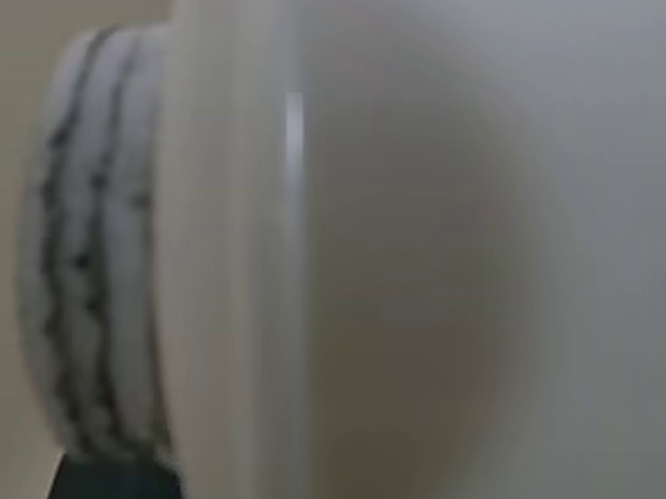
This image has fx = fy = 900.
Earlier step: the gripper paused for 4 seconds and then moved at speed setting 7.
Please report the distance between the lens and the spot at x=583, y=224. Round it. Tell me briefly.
The depth is 7 cm.
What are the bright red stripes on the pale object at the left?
The stripes on that object are not red; they are dark grey or black.
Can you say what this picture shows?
It is a blurry close-up of a smooth, shiny, pale surface, with a rounded whitish object with dark stripes at the left and something dark in the bottom-left corner.
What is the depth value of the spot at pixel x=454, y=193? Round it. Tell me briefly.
Depth: 7 cm.
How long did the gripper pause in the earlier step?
4 seconds
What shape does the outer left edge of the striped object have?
Its outer left edge is rounded, bulging outward in a curve.
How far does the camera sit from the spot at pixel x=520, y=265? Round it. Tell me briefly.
I'd say 7 cm.
